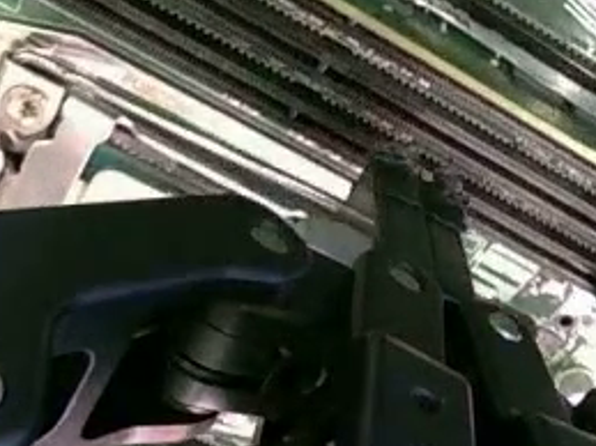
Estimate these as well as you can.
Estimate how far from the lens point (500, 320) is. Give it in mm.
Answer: about 123 mm
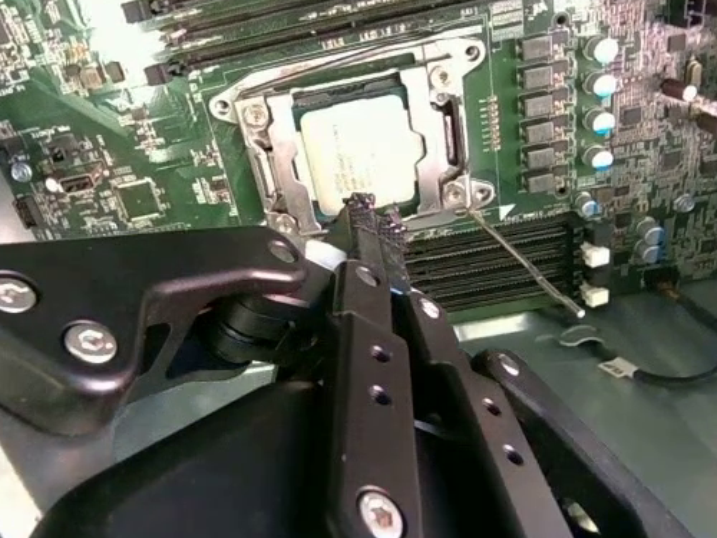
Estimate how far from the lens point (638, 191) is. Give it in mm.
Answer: about 241 mm
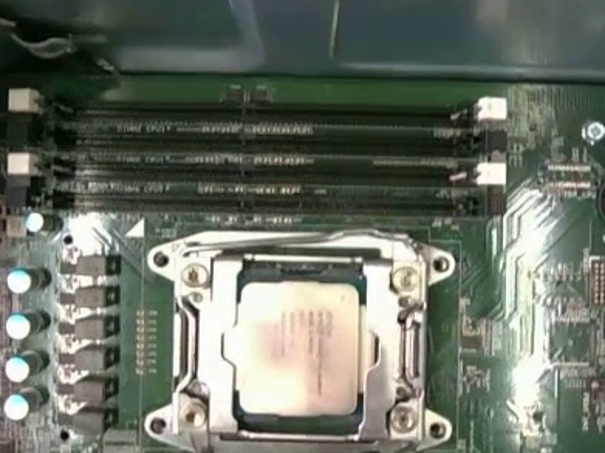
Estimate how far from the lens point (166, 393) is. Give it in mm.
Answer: about 205 mm
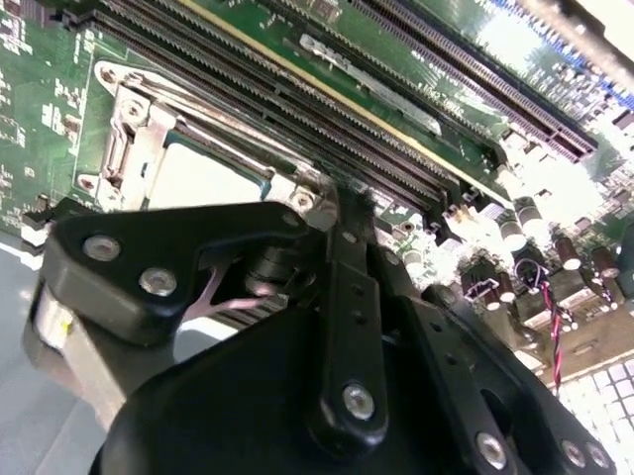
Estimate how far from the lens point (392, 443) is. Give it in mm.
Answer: about 66 mm
